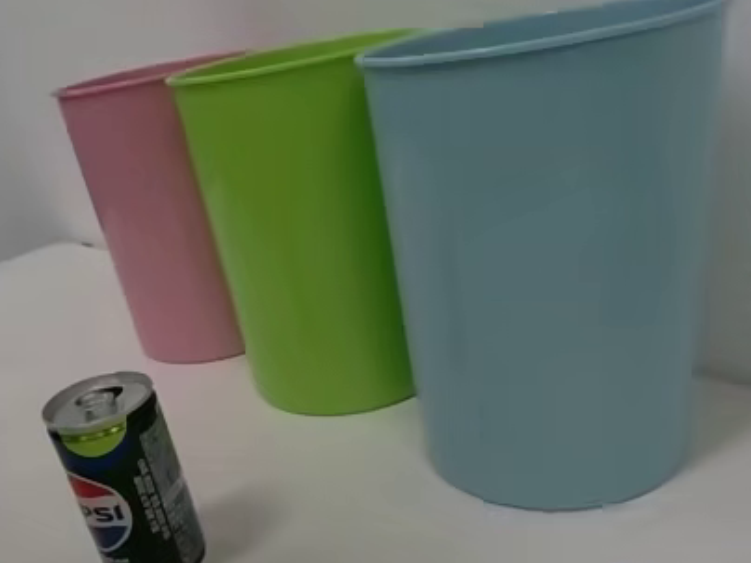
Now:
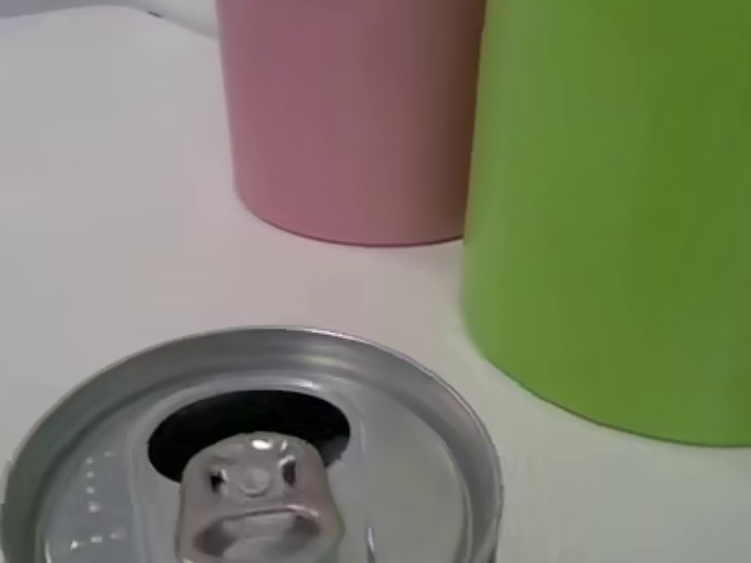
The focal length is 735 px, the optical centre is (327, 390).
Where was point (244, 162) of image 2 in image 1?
[139, 330]
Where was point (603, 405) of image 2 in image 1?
[308, 403]
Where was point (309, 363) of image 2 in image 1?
[109, 376]
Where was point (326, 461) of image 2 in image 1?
[110, 393]
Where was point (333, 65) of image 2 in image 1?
[167, 273]
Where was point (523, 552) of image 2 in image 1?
[261, 466]
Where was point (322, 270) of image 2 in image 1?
[186, 377]
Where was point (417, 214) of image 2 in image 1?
[232, 337]
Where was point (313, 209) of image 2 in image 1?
[178, 346]
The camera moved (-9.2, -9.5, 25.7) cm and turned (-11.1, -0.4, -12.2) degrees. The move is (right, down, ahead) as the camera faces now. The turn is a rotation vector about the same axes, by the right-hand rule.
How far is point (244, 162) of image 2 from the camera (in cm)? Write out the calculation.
Match in image 1: (139, 330)
Lens distortion: small
With the camera's turn undone = (139, 330) rotated by (11.1, 0.4, 12.2) degrees = (170, 144)
Parallax in x = 170 - 244 = -74 px
Pixels from centre = 170 - 327 = -157 px
Depth = (focal length * move right - pixels from centre * move ahead) / parallax = (735 * (-9.2) - (-157) * 25.7) / (-74) = (-6762 - (-4034.9)) / (-74) = -2727.1 / (-74) = 36.9 cm
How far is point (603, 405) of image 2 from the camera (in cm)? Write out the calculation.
Match in image 1: (308, 403)
Lens distortion: small
With the camera's turn undone = (308, 403) rotated by (11.1, 0.4, 12.2) degrees = (326, 256)
Parallax in x = 326 - 603 = -277 px
Pixels from centre = 326 - 327 = -1 px
Depth = (focal length * move right - pixels from centre * move ahead) / parallax = (735 * (-9.2) - (-1) * 25.7) / (-277) = (-6762 - (-25.7)) / (-277) = -6736.3 / (-277) = 24.3 cm
